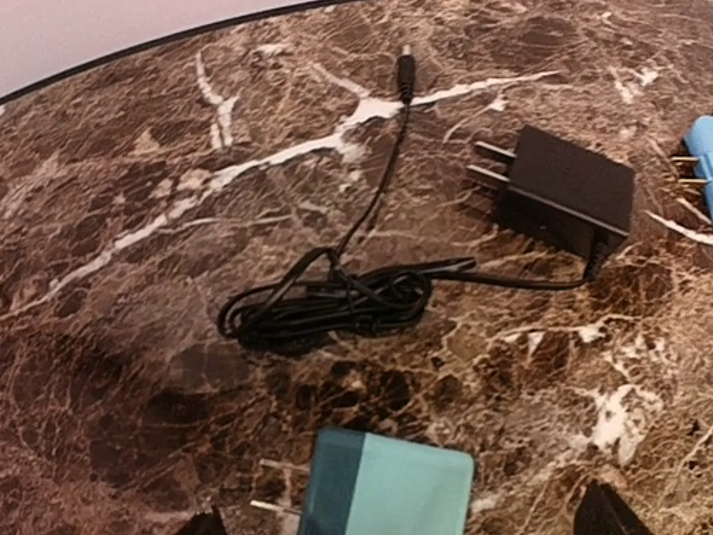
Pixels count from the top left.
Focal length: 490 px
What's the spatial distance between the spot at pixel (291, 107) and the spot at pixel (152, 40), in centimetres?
About 12.2cm.
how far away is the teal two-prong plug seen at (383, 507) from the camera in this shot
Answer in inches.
About 4.7in.
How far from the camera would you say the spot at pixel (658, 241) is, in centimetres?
About 18.4cm.
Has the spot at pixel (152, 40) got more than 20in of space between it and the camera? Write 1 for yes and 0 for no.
0
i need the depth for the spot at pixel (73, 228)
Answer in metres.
About 0.187m.
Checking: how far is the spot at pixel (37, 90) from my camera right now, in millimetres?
About 227mm.
